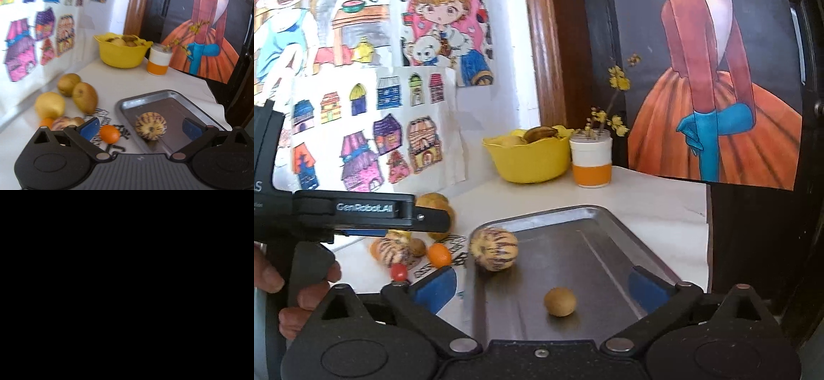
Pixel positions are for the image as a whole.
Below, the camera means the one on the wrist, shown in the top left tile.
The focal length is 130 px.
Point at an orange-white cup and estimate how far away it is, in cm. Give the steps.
Position in the image: (158, 61)
Opposite edges: (154, 75), (163, 45)
Size in pixels = √((163 − 154)² + (75 − 45)²) = 31 px
Real size ≈ 11.2 cm
Depth = focal length × real size ÷ size in pixels = 130 × 11.2 ÷ 31 = 47.0 cm
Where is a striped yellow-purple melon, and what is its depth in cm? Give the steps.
Position in the image: (151, 126)
Opposite edges: (136, 120), (165, 131)
Size in pixels = √((165 − 136)² + (131 − 120)²) = 31 px
Real size ≈ 5.2 cm
Depth = focal length × real size ÷ size in pixels = 130 × 5.2 ÷ 31 = 21.8 cm
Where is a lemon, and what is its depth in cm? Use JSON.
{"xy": [50, 105], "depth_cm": 18.1}
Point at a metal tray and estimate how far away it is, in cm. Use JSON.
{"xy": [157, 94], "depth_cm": 34.0}
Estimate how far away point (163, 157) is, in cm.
5.9
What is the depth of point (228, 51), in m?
0.714
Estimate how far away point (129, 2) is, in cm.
47.1
